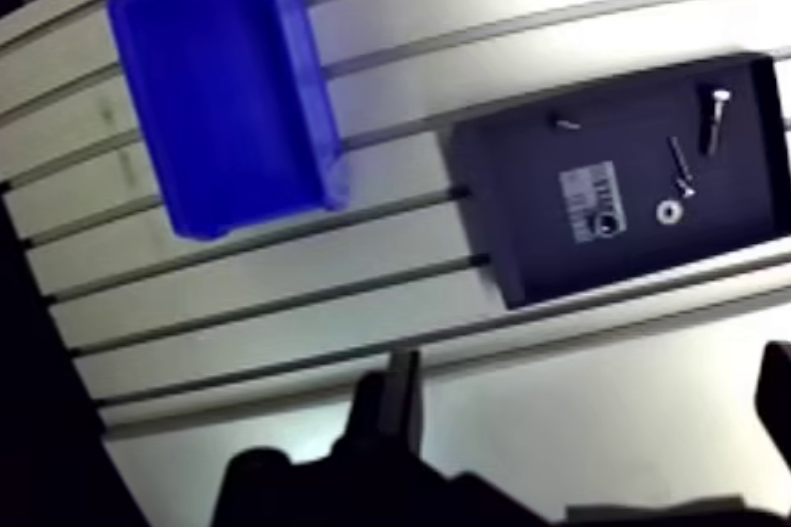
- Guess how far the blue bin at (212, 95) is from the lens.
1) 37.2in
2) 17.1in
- 2)
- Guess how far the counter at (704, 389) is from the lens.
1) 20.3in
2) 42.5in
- 1)
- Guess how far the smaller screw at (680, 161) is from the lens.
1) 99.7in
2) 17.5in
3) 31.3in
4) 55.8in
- 2)
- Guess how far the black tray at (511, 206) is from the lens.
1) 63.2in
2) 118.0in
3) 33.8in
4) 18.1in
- 4)
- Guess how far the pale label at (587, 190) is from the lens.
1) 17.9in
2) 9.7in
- 1)
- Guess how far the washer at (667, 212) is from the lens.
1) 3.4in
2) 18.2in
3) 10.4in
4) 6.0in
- 2)
